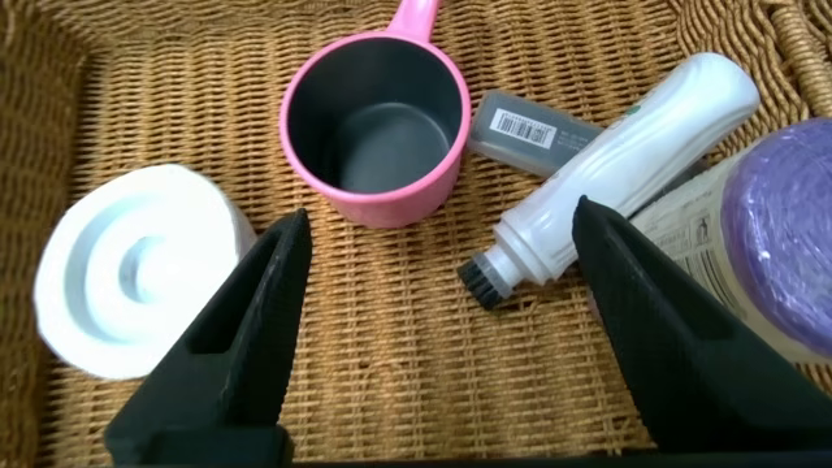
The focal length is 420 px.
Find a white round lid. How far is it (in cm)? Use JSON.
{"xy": [137, 267], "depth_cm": 22.0}
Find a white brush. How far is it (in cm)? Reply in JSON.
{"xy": [624, 155], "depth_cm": 18.1}
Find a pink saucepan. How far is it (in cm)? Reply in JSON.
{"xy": [376, 124], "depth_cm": 23.3}
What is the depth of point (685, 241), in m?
0.128
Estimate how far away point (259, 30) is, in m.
0.278
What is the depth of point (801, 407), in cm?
6.3
